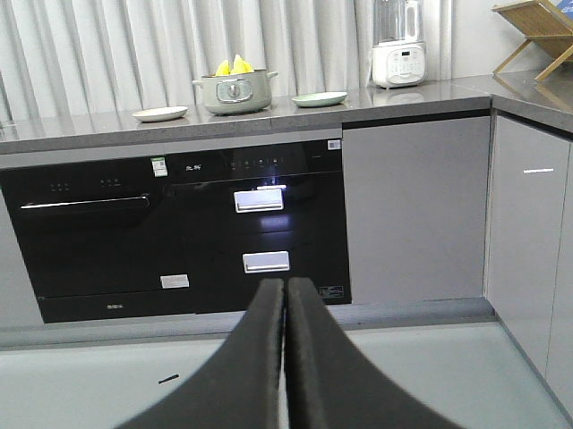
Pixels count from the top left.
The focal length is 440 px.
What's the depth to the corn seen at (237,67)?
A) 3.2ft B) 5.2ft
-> B
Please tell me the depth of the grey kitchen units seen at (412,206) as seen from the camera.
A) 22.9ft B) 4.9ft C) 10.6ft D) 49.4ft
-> B
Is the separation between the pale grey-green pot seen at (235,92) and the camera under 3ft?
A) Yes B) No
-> B
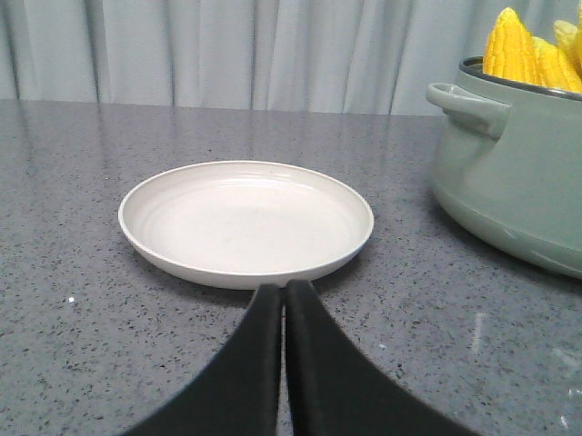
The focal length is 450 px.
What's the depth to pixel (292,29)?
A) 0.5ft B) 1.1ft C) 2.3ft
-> C
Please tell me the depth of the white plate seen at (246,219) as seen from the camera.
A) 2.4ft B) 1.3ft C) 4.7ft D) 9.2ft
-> B
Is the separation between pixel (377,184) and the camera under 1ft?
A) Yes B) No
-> B
